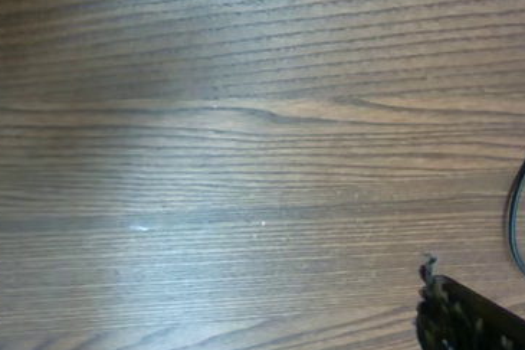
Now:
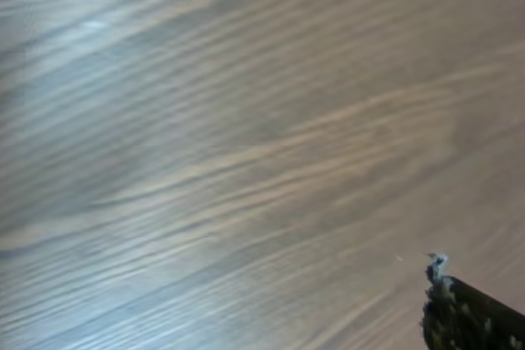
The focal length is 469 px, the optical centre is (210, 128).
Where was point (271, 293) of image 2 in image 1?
[469, 246]
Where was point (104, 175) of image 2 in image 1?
[386, 76]
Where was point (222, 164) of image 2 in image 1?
[489, 107]
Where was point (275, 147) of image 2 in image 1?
out of view
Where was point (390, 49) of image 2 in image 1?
out of view
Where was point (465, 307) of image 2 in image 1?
on the gripper
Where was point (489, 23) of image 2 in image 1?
out of view
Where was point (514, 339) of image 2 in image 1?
on the gripper
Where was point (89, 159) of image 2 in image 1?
[381, 56]
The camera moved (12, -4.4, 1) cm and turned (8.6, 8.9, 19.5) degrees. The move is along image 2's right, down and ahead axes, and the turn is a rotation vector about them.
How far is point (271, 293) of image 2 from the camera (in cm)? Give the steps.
Same point in image 1: (469, 246)
Lens distortion: small
Without the rotation = (469, 246) rotated by (-8.6, -8.9, -19.5) degrees = (423, 231)
Parallax in x = 423 − 271 = 152 px
Pixels from centre = 423 − 210 = 213 px
Depth = (focal length × move right − pixels from centre × move ahead) ÷ parallax = (469 × 12 − 213 × 1) ÷ 152 = (5628 − 213) ÷ 152 = 5415 ÷ 152 = 35.6 cm
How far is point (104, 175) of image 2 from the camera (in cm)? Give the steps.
Same point in image 1: (386, 76)
Lens distortion: small
Without the rotation = (386, 76) rotated by (-8.6, -8.9, -19.5) degrees = (292, 105)
Parallax in x = 292 − 104 = 188 px
Pixels from centre = 292 − 210 = 82 px
Depth = (focal length × move right − pixels from centre × move ahead) ÷ parallax = (469 × 12 − 82 × 1) ÷ 188 = (5628 − 82) ÷ 188 = 5546 ÷ 188 = 29.5 cm
